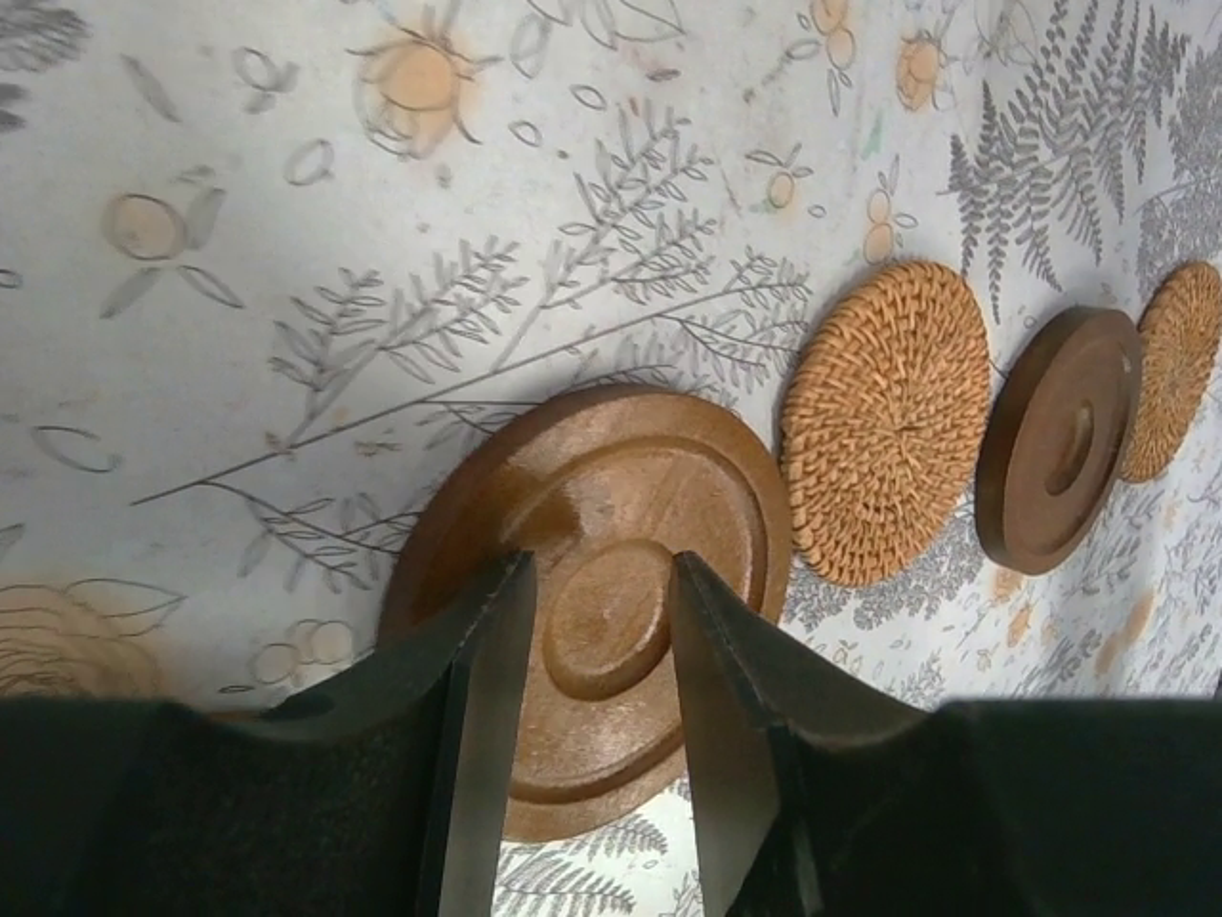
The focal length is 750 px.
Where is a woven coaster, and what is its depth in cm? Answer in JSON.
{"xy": [884, 415], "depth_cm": 21.7}
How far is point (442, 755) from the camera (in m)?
0.077
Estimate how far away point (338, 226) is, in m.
0.120
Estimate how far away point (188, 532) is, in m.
0.119
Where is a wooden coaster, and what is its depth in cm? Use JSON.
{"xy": [1058, 434], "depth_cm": 28.4}
